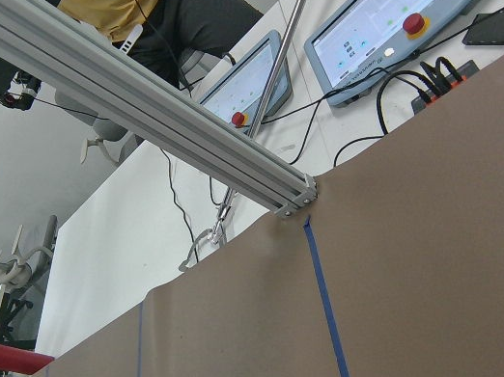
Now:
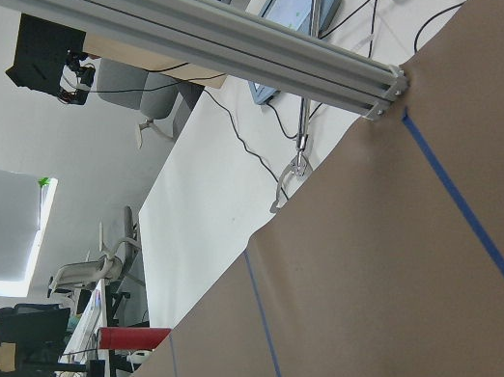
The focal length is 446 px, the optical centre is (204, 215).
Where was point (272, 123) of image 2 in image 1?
[204, 185]
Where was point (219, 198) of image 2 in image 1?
[137, 239]
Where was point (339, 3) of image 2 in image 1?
[288, 96]
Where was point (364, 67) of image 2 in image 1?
[280, 171]
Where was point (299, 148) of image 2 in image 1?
[219, 218]
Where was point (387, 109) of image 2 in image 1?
[295, 212]
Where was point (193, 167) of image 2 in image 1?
[123, 201]
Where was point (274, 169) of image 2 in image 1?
[194, 228]
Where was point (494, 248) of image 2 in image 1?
[347, 371]
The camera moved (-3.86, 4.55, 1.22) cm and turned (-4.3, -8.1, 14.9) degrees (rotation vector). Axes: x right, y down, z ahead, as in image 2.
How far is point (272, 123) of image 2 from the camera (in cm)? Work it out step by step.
Same point in image 1: (204, 185)
Lens distortion: small
With the camera's turn undone = (204, 185) rotated by (4.3, 8.1, -14.9) degrees = (255, 144)
Parallax in y = 144 - 123 = 21 px
Pixels from centre = 144 - 215 = -71 px
Depth = (focal length * move down - pixels from centre * move ahead) / parallax = (446 * 4.55 - (-71) * 1.22) / 21 = (2029.3 - (-86.62)) / 21 = 2115.92 / 21 = 100.8 cm
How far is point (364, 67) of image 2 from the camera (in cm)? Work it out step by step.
Same point in image 1: (280, 171)
Lens distortion: small
With the camera's turn undone = (280, 171) rotated by (4.3, 8.1, -14.9) degrees = (328, 108)
Parallax in y = 108 - 67 = 41 px
Pixels from centre = 108 - 215 = -107 px
Depth = (focal length * move down - pixels from centre * move ahead) / parallax = (446 * 4.55 - (-107) * 1.22) / 41 = (2029.3 - (-130.54)) / 41 = 2159.84 / 41 = 52.7 cm
